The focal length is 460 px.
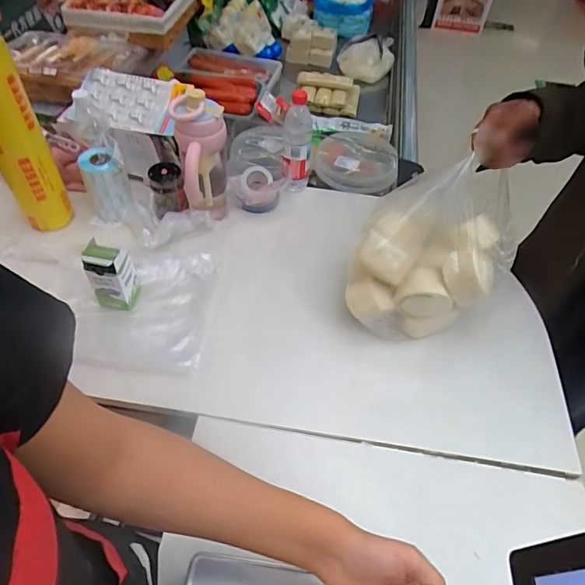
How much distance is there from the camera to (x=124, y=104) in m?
1.012

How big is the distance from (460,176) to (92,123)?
2.484 ft

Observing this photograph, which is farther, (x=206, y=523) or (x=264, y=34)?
(x=264, y=34)

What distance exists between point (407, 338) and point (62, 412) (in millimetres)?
621

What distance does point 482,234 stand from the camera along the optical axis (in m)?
0.799

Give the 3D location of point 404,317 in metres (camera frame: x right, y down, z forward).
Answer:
(0.195, 0.043, 0.807)

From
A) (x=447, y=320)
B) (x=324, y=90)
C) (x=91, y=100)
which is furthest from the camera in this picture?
(x=324, y=90)

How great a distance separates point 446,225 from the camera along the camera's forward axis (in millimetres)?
790

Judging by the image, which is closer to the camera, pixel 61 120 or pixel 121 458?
pixel 121 458

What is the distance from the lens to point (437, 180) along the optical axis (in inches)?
28.66

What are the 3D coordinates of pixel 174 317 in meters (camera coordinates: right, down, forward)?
(-0.214, 0.046, 0.837)

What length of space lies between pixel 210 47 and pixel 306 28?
433 millimetres

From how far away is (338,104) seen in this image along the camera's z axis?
171.7cm

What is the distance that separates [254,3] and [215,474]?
7.803 ft

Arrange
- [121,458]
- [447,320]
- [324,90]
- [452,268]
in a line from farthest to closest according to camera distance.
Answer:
[324,90] > [447,320] > [452,268] > [121,458]

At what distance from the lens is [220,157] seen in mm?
917

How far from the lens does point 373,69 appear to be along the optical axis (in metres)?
1.954

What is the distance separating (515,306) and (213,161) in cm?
61.2

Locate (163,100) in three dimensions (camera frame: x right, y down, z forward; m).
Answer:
(-0.276, -0.411, 0.988)

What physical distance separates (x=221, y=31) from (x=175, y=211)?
1405mm

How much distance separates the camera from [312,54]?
207.1 centimetres

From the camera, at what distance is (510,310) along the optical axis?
759 mm

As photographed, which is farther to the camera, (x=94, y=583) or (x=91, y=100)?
(x=91, y=100)
